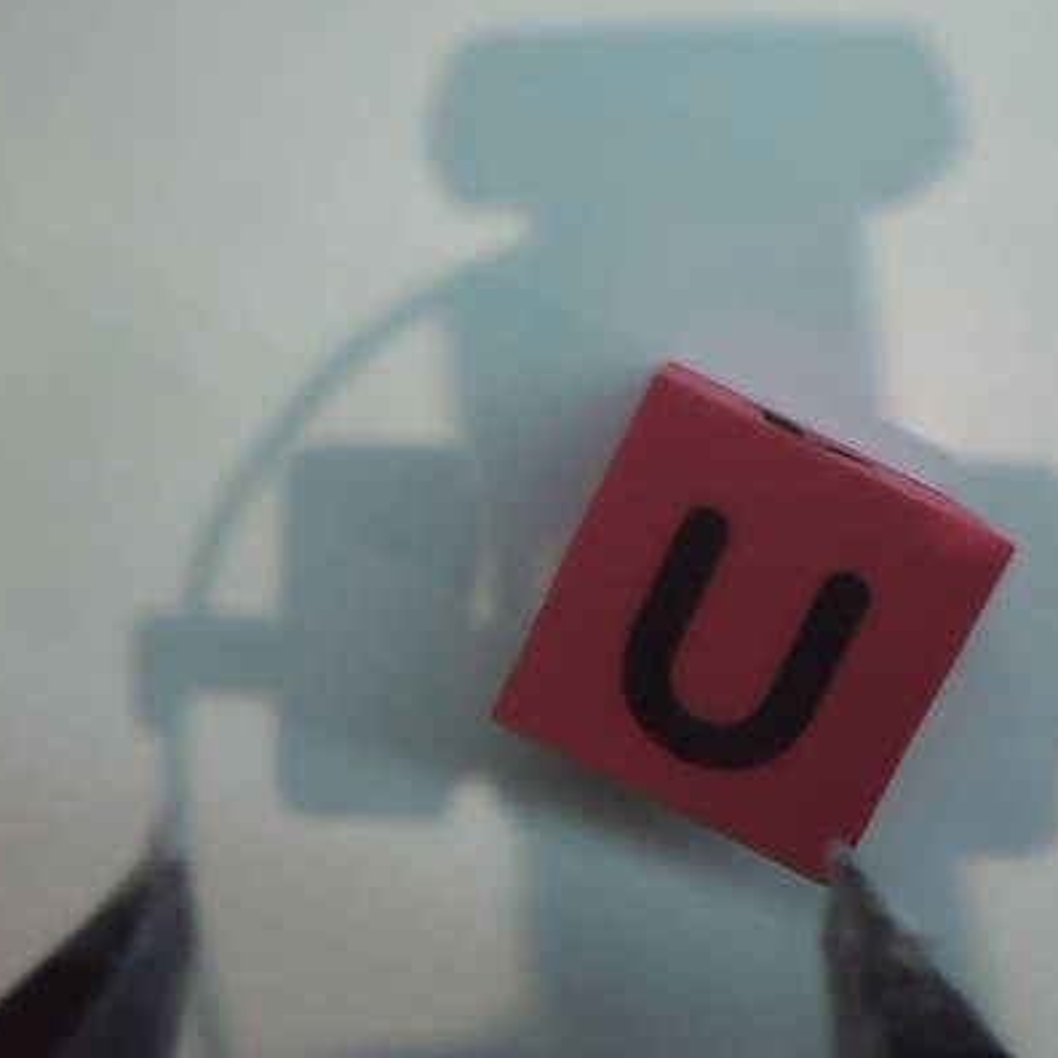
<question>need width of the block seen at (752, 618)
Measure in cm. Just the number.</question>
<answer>5.1</answer>
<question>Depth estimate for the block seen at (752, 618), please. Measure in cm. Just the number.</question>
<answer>15.7</answer>
